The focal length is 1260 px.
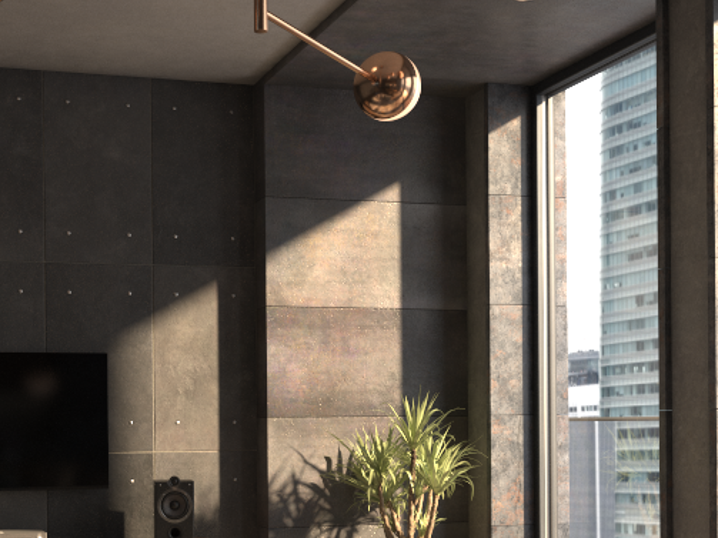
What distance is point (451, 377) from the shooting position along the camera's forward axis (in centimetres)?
719

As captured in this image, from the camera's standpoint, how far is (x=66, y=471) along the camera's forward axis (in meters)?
6.44

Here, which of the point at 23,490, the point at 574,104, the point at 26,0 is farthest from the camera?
the point at 574,104

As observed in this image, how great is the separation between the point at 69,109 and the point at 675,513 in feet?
12.2

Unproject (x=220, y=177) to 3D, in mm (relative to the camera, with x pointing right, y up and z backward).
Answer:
(-768, 500, -7043)

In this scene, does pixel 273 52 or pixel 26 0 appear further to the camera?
pixel 273 52

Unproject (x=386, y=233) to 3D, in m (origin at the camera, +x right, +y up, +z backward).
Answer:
(0.15, 0.19, -7.15)

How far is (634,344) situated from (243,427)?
7.01 feet

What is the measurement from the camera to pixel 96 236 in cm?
674

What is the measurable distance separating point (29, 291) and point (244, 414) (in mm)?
1352

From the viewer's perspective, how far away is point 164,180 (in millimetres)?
6923

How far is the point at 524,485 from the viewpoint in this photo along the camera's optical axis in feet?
22.7

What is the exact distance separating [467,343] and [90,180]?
2290 mm

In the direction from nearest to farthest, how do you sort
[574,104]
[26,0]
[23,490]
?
[26,0] < [23,490] < [574,104]

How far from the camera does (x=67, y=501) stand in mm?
6505

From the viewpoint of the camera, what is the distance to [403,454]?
6.81 m

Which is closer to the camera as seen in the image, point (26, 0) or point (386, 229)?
point (26, 0)

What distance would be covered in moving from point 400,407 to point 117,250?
5.86 ft

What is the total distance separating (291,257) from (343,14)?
151cm

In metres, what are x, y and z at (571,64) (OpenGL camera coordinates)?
(1.08, 1.03, -6.83)

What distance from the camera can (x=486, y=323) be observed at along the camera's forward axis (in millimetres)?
6987

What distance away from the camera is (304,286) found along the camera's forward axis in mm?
6938
